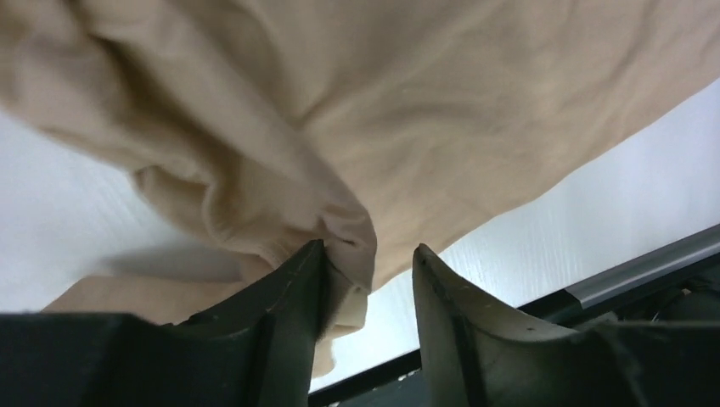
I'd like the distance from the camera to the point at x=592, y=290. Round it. 28 cm.
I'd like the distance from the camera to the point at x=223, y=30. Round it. 16 cm.
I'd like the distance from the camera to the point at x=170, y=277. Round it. 21 cm.
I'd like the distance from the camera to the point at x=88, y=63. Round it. 15 cm.
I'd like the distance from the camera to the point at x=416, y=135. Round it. 20 cm.
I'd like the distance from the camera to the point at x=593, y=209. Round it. 25 cm.
